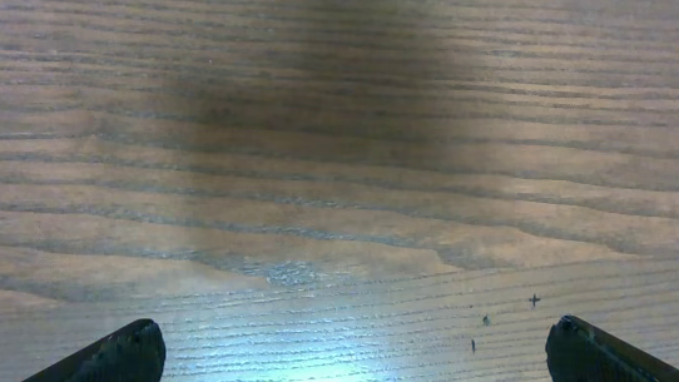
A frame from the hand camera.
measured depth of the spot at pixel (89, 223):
17.6 centimetres
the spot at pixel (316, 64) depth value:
19.2 centimetres
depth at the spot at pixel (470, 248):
19.5 centimetres
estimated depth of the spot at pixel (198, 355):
17.8 centimetres
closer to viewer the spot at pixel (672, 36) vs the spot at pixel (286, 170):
the spot at pixel (286, 170)
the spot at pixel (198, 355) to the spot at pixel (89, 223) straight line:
7.3 centimetres
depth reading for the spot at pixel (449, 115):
19.8 centimetres
